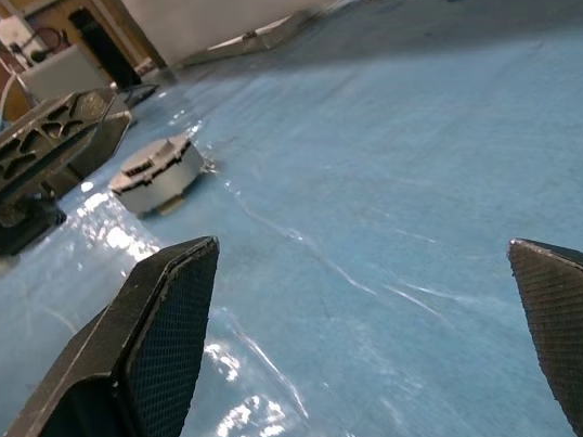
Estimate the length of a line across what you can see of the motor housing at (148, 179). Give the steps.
Physical size ≈ 8.5 cm
Edge pixels: (118, 200), (196, 149)
Size in pixels = √((196 - 118)² + (200 - 149)²) = 93 px
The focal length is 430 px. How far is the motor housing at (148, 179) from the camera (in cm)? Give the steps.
Depth = focal length · physical size / size in pixels = 430 · 8.5 / 93 = 39.3 cm
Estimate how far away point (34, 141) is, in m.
0.199
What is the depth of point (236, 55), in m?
0.796
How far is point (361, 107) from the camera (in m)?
0.370
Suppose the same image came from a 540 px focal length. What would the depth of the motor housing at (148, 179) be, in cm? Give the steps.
Depth = focal length · physical size / size in pixels = 540 · 8.5 / 93 = 49.4 cm
